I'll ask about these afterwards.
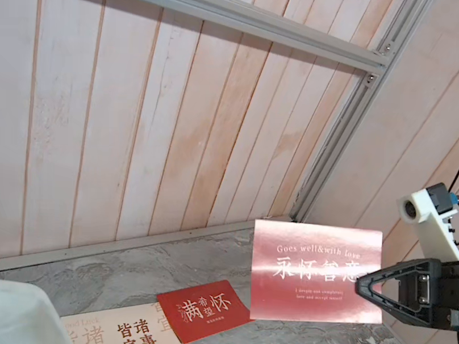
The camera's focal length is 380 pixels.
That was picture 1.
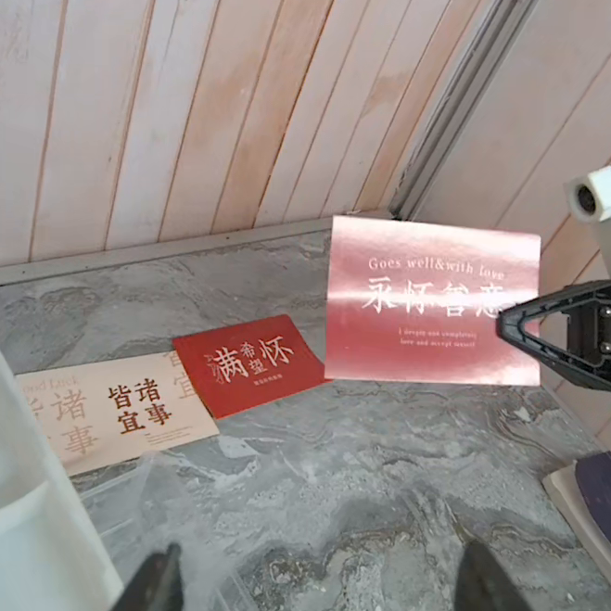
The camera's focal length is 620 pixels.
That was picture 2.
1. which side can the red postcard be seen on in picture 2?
right
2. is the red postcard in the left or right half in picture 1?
right
